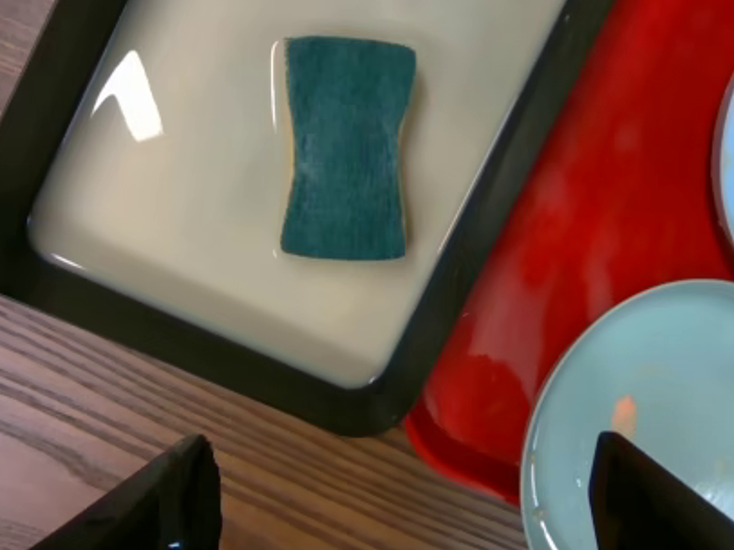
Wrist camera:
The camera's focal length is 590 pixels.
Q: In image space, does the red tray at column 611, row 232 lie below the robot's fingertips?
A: No
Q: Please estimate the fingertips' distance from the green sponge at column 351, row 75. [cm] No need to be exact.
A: Approx. 18 cm
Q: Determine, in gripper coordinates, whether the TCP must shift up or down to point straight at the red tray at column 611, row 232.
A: Down
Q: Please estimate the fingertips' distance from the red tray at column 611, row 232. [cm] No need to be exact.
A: Approx. 23 cm
